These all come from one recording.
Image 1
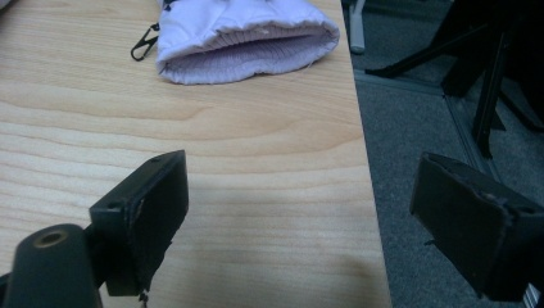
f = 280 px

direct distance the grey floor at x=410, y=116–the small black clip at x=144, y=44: 45.0 inches
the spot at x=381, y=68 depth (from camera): 51.9 inches
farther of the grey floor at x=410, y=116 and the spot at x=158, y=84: The grey floor at x=410, y=116
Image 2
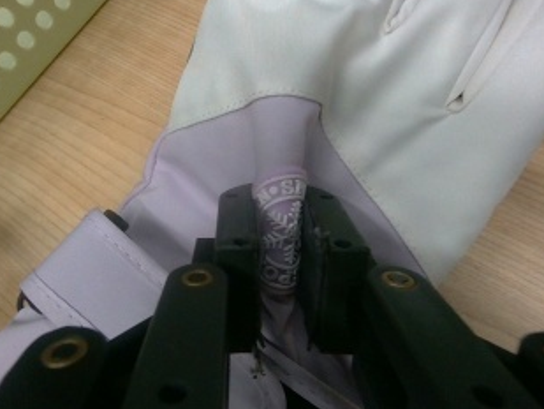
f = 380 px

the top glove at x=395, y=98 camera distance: 4.3 inches
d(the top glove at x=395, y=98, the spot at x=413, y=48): 0.5 inches
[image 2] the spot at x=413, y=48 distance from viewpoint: 4.1 inches
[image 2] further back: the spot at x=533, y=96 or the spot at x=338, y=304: The spot at x=533, y=96
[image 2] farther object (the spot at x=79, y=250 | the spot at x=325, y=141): The spot at x=325, y=141
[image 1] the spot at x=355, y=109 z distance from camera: 6.9 inches
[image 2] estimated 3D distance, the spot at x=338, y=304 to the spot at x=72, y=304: 2.3 inches
